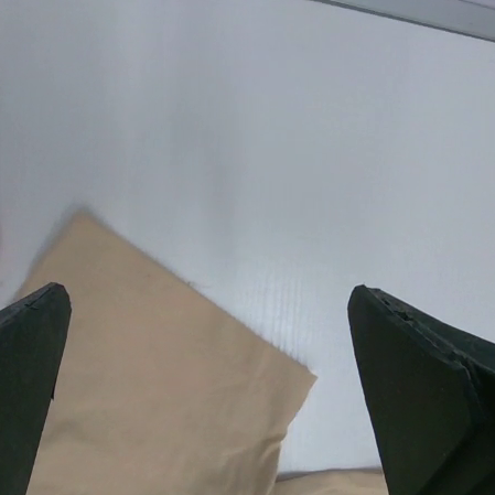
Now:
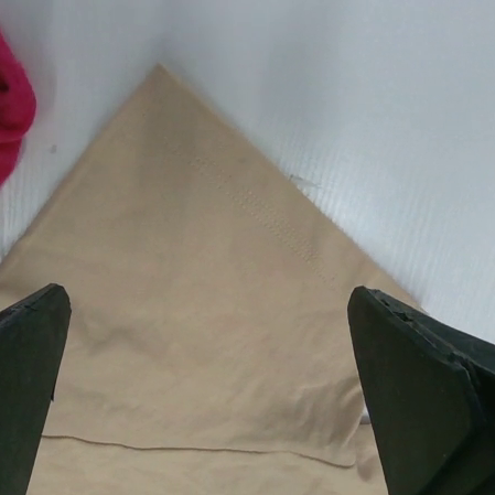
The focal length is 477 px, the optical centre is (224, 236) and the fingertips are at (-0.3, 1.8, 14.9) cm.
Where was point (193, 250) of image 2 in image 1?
[118, 349]
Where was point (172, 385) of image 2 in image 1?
[114, 467]
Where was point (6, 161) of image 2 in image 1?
out of view
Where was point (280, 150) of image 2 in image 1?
[178, 264]
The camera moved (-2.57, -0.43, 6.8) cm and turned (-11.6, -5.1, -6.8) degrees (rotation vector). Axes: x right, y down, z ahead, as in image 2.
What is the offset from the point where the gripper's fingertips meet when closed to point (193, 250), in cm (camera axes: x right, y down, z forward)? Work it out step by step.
Same point in image 1: (118, 349)
Lens distortion: small
Without the rotation = (118, 349) rotated by (11.6, 5.1, 6.8) degrees = (157, 239)
Parallax in x = 157 − 193 = -36 px
Pixels from centre = 157 − 224 = -67 px
Depth = (focal length × move right − pixels from centre × move ahead) / parallax = (477 × (-2.57) − (-67) × 6.8) / (-36) = (-1225.89 − (-455.6)) / (-36) = -770.29 / (-36) = 21.4 cm
Right of the camera = (x − centre x) × depth / focal length = (193 − 224) × 21.4 / 477 = -1.4 cm
Down from the camera = (y − centre y) × depth / focal length = (250 − 236) × 21.4 / 477 = 0.6 cm
From the fingertips = (right, down, depth) − fingertips = (-1.4, 0.6, 21.4) − (-0.3, 1.8, 14.9) = (-1.1, -1.2, 6.5) cm
Between the fingers? no
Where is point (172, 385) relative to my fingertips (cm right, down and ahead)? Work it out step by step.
Same point in image 1: (114, 467)
Lens distortion: small
Without the rotation = (114, 467) rotated by (11.6, 5.1, 6.8) degrees = (145, 344)
Parallax in y = 344 − 385 = -41 px
Pixels from centre = 344 − 236 = 108 px
Depth = (focal length × move down − pixels from centre × move ahead) / parallax = (477 × (-0.43) − 108 × 6.8) / (-41) = (-205.11 − 734.4) / (-41) = -939.51 / (-41) = 22.9 cm
Right of the camera = (x − centre x) × depth / focal length = (172 − 224) × 22.9 / 477 = -2.5 cm
Down from the camera = (y − centre y) × depth / focal length = (385 − 236) × 22.9 / 477 = 7.2 cm
From the fingertips = (right, down, depth) − fingertips = (-2.5, 7.2, 22.9) − (-0.3, 1.8, 14.9) = (-2.2, 5.4, 8.0) cm
Between the fingers? no
